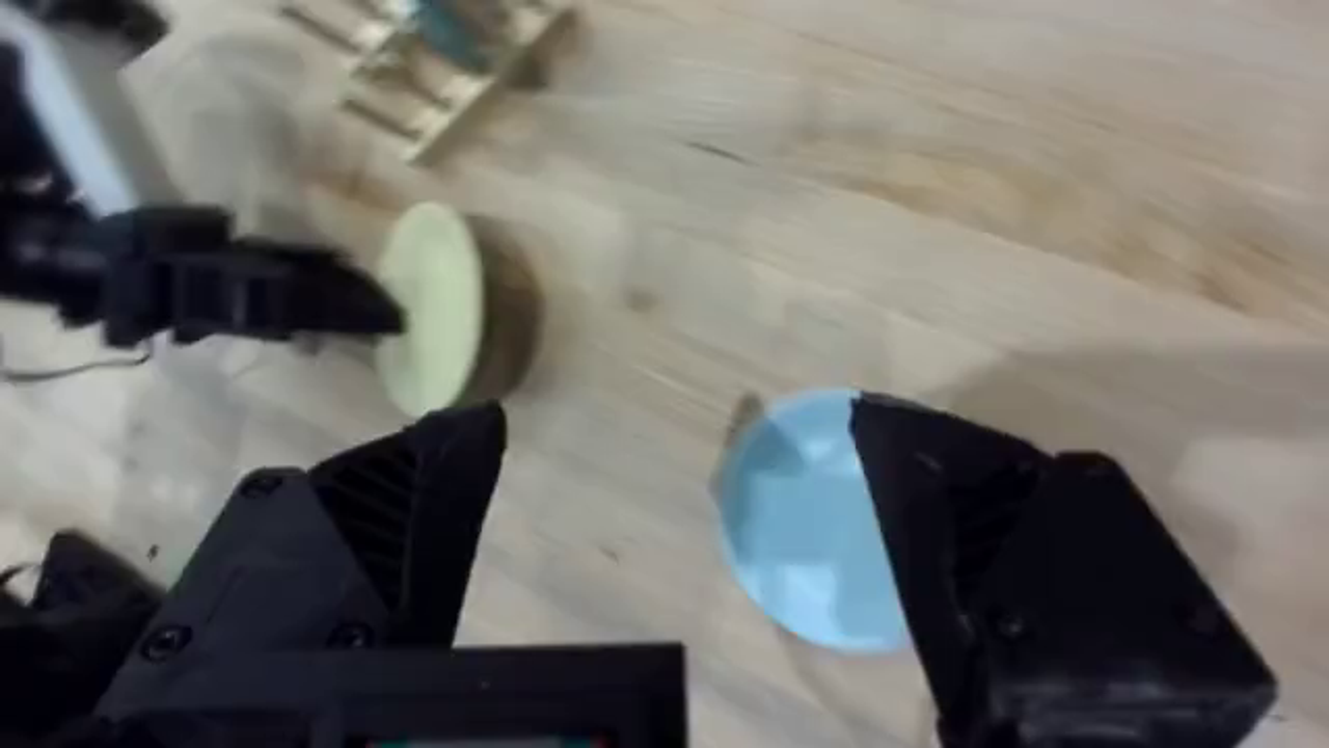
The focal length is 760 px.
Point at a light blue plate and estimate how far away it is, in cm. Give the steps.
Location: (804, 549)
Edges: (777, 402), (827, 644)
Apparent span = sqrt((827 - 777)^2 + (644 - 402)^2) = 247 px
Actual span ≈ 11.2 cm
Distance from the camera = focal length * actual span / apparent span = 760 * 11.2 / 247 = 34.5 cm
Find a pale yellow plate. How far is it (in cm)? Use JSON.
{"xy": [430, 273], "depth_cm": 40.6}
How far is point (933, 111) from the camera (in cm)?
34.5
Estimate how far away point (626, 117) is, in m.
0.397
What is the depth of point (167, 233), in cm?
35.7
